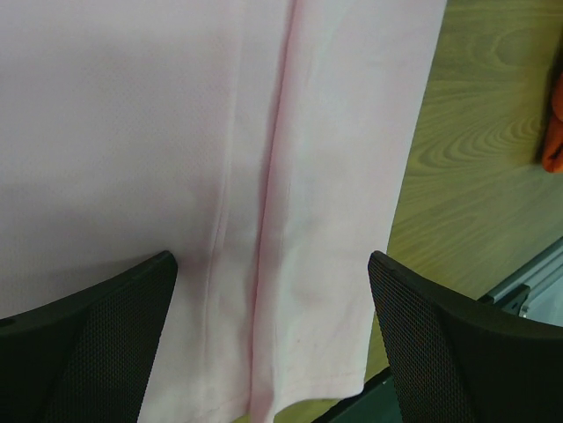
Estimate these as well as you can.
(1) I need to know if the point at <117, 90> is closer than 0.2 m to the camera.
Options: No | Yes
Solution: Yes
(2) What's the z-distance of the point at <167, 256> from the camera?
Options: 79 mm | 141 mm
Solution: 141 mm
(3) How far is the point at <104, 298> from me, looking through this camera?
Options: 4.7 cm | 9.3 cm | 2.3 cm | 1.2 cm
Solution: 9.3 cm
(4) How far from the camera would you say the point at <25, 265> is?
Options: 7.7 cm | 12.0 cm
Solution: 12.0 cm
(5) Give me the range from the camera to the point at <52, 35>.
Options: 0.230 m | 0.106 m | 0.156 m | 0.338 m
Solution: 0.106 m
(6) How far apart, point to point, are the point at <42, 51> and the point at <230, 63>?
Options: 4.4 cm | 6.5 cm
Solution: 6.5 cm
